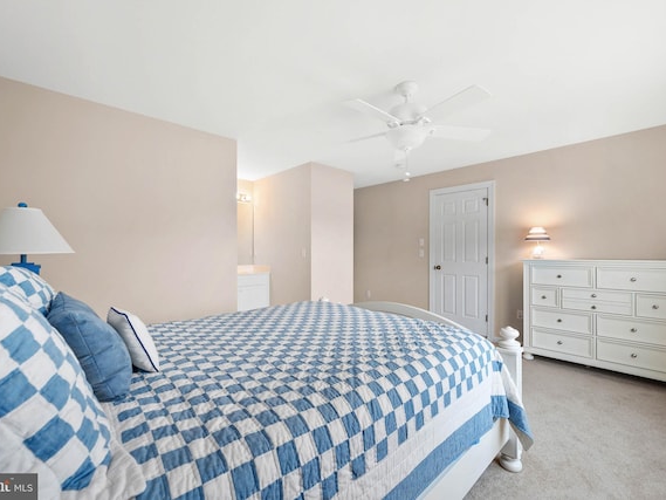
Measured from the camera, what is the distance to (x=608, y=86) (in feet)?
7.29

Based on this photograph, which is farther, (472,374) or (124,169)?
(124,169)

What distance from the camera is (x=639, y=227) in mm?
3039

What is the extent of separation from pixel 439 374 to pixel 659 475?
1445 millimetres

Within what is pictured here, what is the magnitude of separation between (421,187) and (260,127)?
8.94 feet

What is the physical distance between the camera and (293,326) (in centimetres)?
188

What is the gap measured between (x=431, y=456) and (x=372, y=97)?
7.33 feet

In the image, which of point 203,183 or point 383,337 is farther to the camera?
point 203,183

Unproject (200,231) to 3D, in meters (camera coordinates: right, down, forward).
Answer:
(-1.29, -0.18, 3.05)

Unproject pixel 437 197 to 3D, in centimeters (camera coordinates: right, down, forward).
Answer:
(151, -77, 457)

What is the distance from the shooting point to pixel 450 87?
2210 mm

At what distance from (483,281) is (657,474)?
2578mm

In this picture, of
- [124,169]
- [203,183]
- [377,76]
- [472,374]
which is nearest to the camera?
[472,374]

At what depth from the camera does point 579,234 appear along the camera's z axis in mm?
3377

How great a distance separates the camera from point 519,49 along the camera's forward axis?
182cm

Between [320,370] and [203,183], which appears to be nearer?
[320,370]

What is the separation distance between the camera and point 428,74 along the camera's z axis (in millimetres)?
2060

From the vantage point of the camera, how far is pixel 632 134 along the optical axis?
3080mm

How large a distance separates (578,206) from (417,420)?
3399mm

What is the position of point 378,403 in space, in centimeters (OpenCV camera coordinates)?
(15, 52, 107)

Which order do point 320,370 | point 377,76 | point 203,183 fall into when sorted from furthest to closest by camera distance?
point 203,183 > point 377,76 > point 320,370

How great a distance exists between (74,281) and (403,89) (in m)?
2.80

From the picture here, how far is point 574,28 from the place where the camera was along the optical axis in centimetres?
166
